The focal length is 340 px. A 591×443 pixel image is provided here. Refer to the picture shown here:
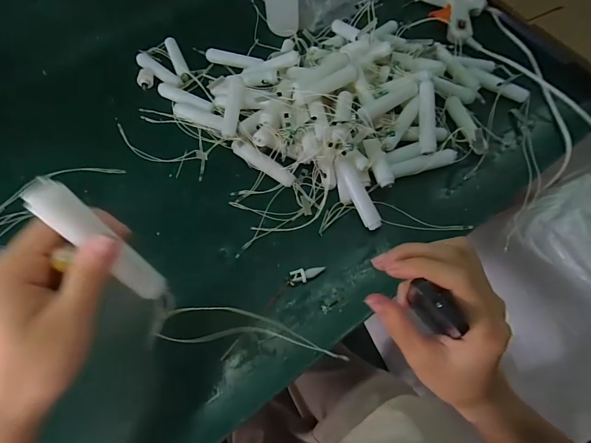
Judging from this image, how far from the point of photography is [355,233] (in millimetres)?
382

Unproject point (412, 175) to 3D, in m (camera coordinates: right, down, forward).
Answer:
(0.140, -0.055, 0.406)

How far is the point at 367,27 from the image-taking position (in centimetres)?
41.2

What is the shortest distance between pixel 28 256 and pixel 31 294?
0.064 ft

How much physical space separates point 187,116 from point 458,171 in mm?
353

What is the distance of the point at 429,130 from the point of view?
0.395 meters

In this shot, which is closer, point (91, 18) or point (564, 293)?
point (564, 293)

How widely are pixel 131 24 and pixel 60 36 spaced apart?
0.365 ft

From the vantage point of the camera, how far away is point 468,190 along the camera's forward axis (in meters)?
0.389

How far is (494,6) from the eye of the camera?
0.499m

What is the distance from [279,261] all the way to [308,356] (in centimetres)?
10.3

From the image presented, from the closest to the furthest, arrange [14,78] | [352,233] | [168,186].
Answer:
[352,233] < [168,186] < [14,78]

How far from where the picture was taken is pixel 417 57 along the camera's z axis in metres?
0.448

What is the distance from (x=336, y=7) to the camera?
0.541 metres

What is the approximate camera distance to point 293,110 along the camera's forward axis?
39.6 centimetres

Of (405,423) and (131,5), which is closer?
(405,423)

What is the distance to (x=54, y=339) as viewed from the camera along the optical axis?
0.579 feet

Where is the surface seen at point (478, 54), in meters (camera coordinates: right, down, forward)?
(0.264, -0.241, 0.489)

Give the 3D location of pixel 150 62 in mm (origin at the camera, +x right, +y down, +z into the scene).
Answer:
(-215, -235, 502)

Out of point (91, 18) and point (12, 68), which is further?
point (91, 18)

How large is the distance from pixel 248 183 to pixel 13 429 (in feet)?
0.989

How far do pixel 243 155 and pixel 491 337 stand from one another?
0.317 m

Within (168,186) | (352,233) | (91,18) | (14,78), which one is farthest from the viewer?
(91,18)
